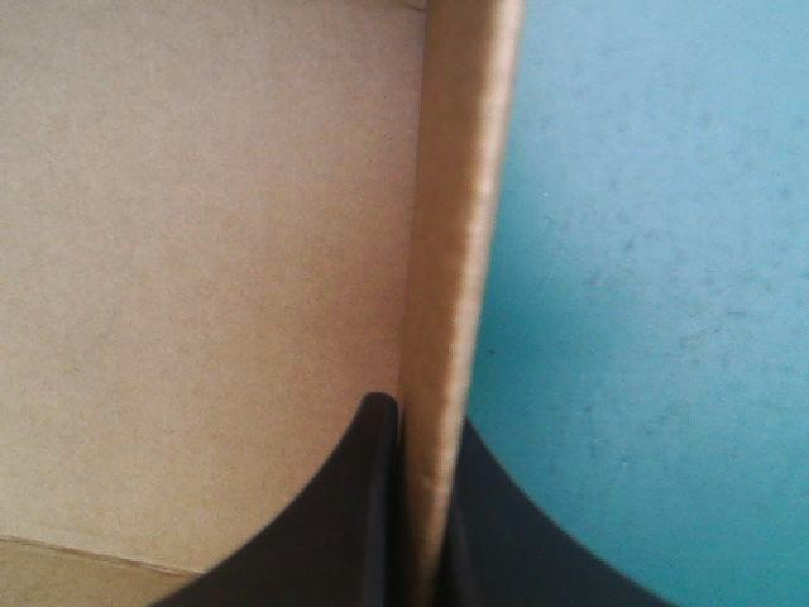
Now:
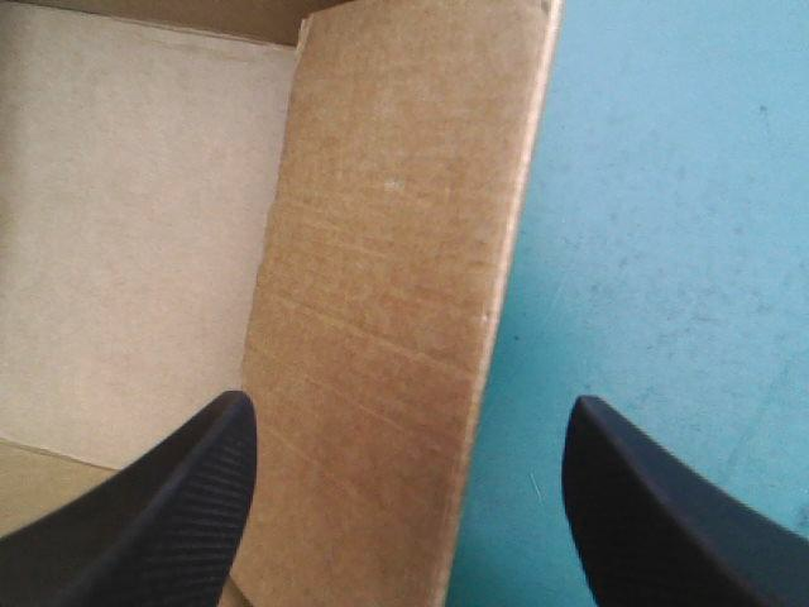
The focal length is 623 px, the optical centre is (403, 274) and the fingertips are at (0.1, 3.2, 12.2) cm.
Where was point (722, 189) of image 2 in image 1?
[761, 136]
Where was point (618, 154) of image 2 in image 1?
[617, 97]
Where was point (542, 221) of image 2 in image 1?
[519, 196]
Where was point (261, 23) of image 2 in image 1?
out of view
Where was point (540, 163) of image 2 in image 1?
[515, 119]
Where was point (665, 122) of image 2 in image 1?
[681, 46]
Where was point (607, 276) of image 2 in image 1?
[607, 264]
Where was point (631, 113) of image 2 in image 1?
[633, 37]
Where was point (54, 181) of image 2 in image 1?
out of view
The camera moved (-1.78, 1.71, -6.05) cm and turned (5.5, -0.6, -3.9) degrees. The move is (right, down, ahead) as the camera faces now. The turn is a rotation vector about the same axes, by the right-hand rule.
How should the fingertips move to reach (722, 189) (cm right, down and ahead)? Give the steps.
Match in image 1: (761, 136)
Lens distortion: small
Without the rotation = (761, 136) rotated by (-5.5, 0.6, 3.9) degrees = (771, 221)
Disparity in x = 771 - 722 = 49 px
Pixels from centre = 771 - 403 = 368 px
Depth = (focal length × move right - pixels from centre × move ahead) / disparity = (623 × (-1.78) - 368 × (-6.05)) / 49 = (-1108.94 - (-2226.4)) / 49 = 1117.46 / 49 = 22.8 cm
Right of the camera = (x - centre x) × depth / focal length = (722 - 403) × 22.8 / 623 = 11.7 cm
Down from the camera = (y - centre y) × depth / focal length = (189 - 274) × 22.8 / 623 = -3.1 cm
From the fingertips = (right, down, depth) - fingertips = (11.7, -3.1, 22.8) - (0.1, 3.2, 12.2) = (11.6, -6.3, 10.6) cm
Would the fingertips close on that exact spot? no
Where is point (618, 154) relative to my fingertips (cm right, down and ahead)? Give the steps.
Match in image 1: (617, 97)
Lens distortion: small
Without the rotation = (617, 97) rotated by (-5.5, 0.6, 3.9) degrees = (629, 174)
Disparity in y = 174 - 154 = 20 px
Pixels from centre = 174 - 274 = -100 px
Depth = (focal length × move down - pixels from centre × move ahead) / disparity = (623 × 1.71 - (-100) × (-6.05)) / 20 = (1065.33 - 605) / 20 = 460.33 / 20 = 23.0 cm
Right of the camera = (x - centre x) × depth / focal length = (618 - 403) × 23.0 / 623 = 7.9 cm
Down from the camera = (y - centre y) × depth / focal length = (154 - 274) × 23.0 / 623 = -4.4 cm
From the fingertips = (right, down, depth) - fingertips = (7.9, -4.4, 23.0) - (0.1, 3.2, 12.2) = (7.8, -7.6, 10.8) cm
Would the fingertips close on that exact spot? no
